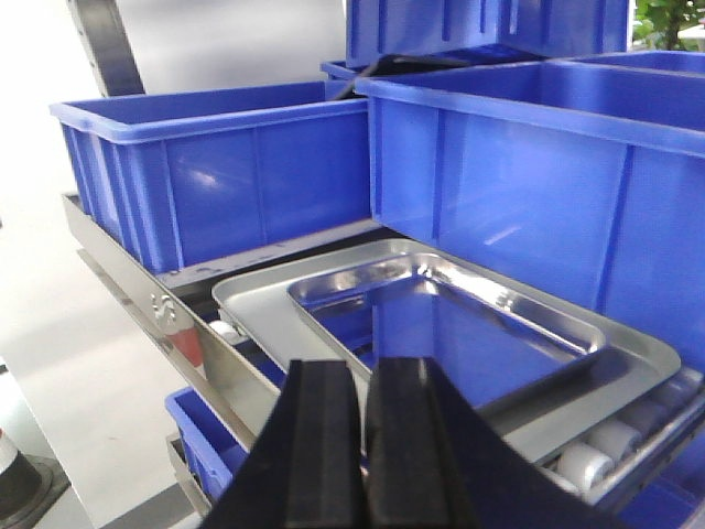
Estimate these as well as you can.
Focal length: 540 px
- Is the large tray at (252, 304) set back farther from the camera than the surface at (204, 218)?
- No
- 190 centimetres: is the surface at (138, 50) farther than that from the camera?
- No
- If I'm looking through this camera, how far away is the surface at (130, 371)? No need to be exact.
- 47 inches
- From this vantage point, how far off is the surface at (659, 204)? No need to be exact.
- 16 inches
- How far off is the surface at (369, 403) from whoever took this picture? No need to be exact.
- 4 inches
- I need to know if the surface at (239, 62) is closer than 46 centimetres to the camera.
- No
